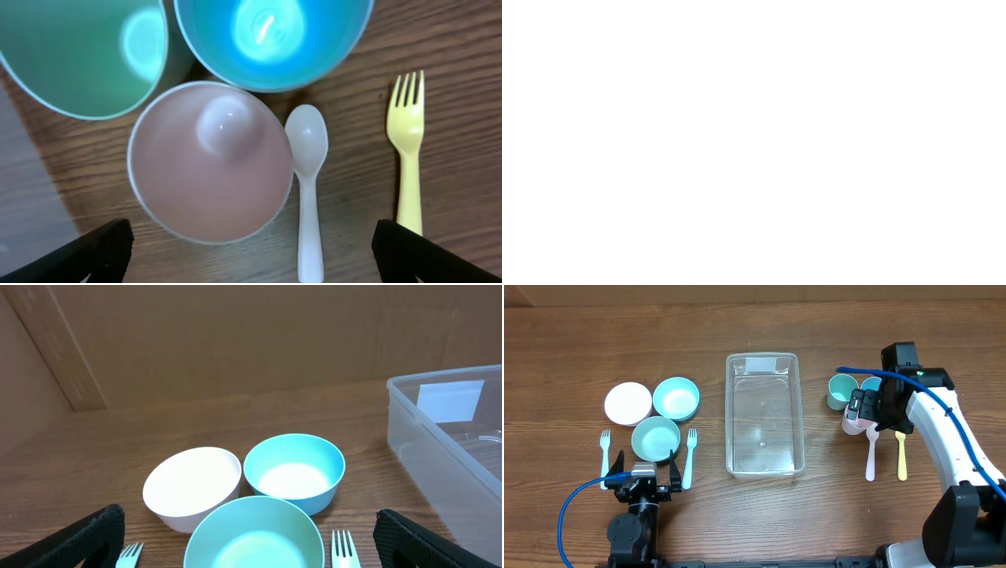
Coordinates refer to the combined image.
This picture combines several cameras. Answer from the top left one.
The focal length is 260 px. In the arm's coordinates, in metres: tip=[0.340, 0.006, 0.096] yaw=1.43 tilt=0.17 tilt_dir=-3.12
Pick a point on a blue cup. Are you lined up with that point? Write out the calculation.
Blue cup: pixel (270, 39)
Going straight down, the gripper lands at: (251, 187)
Error right in the image: about 0.012 m
Error up in the image: about 0.080 m
Image right, in the arm's axes = (cos(yaw), sin(yaw)) = (cos(1.43), sin(1.43)) = (0.140, 0.990)
Image up, in the arm's axes = (-sin(yaw), cos(yaw)) = (-0.990, 0.140)
Move = error right * image right + error up * image up = 0.012 * (0.140, 0.990) + 0.080 * (-0.990, 0.140) = (-0.078, 0.023) m
New position = tip + move = (0.340, 0.006) + (-0.078, 0.023) = (0.262, 0.029) m
Length of the move = sqrt((-0.078)^2 + 0.023^2) = 0.081 m
Lined up (within 0.02 m)? 0.081 >= 0.02, so no
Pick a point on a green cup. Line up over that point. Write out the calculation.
Green cup: pixel (78, 55)
Going straight down, the gripper lands at: (251, 187)
Error right in the image: about -0.093 m
Error up in the image: about 0.068 m
Image right, in the arm's axes = (cos(yaw), sin(yaw)) = (cos(1.43), sin(1.43)) = (0.140, 0.990)
Image up, in the arm's axes = (-sin(yaw), cos(yaw)) = (-0.990, 0.140)
Move = error right * image right + error up * image up = -0.093 * (0.140, 0.990) + 0.068 * (-0.990, 0.140) = (-0.080, -0.083) m
New position = tip + move = (0.340, 0.006) + (-0.080, -0.083) = (0.260, -0.077) m
Length of the move = sqrt((-0.080)^2 + (-0.083)^2) = 0.115 m
Already lined up (within 0.02 m)? 0.115 >= 0.02, so no
